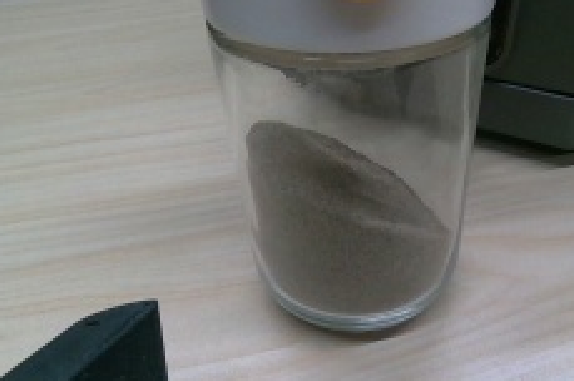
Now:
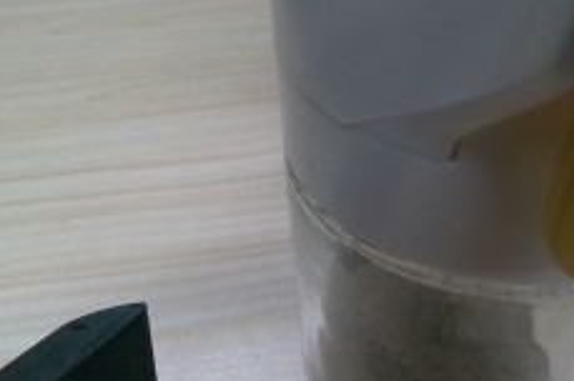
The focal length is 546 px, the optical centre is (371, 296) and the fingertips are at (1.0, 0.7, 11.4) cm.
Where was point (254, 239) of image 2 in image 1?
[221, 179]
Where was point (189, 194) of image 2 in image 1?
[168, 152]
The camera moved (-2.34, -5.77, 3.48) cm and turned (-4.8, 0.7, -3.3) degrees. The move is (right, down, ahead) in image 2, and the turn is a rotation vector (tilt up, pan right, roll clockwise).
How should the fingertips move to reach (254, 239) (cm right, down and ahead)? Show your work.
In image 1: (221, 179)
Lens distortion: small
With the camera's turn undone = (221, 179) rotated by (4.8, -0.7, 3.3) degrees = (219, 121)
Parallax in y = 121 - 239 = -118 px
Pixels from centre = 121 - 296 = -175 px
Depth = (focal length * move down - pixels from centre * move ahead) / parallax = (546 * (-5.77) - (-175) * 3.48) / (-118) = (-3150.42 - (-609)) / (-118) = -2541.42 / (-118) = 21.5 cm
Right of the camera = (x - centre x) * depth / focal length = (254 - 371) * 21.5 / 546 = -4.6 cm
Down from the camera = (y - centre y) * depth / focal length = (239 - 296) * 21.5 / 546 = -2.2 cm
From the fingertips = (right, down, depth) - fingertips = (-4.6, -2.2, 21.5) - (1.0, 0.7, 11.4) = (-5.6, -2.9, 10.1) cm
Would the fingertips close on that exact spot? no
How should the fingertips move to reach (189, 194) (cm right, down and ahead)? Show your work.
In image 1: (168, 152)
Lens distortion: small
With the camera's turn undone = (168, 152) rotated by (4.8, -0.7, 3.3) degrees = (165, 89)
Parallax in y = 89 - 194 = -105 px
Pixels from centre = 89 - 296 = -207 px
Depth = (focal length * move down - pixels from centre * move ahead) / parallax = (546 * (-5.77) - (-207) * 3.48) / (-105) = (-3150.42 - (-720.36)) / (-105) = -2430.06 / (-105) = 23.1 cm
Right of the camera = (x - centre x) * depth / focal length = (189 - 371) * 23.1 / 546 = -7.7 cm
Down from the camera = (y - centre y) * depth / focal length = (194 - 296) * 23.1 / 546 = -4.3 cm
From the fingertips = (right, down, depth) - fingertips = (-7.7, -4.3, 23.1) - (1.0, 0.7, 11.4) = (-8.7, -5.0, 11.7) cm
Would the fingertips close on that exact spot? no
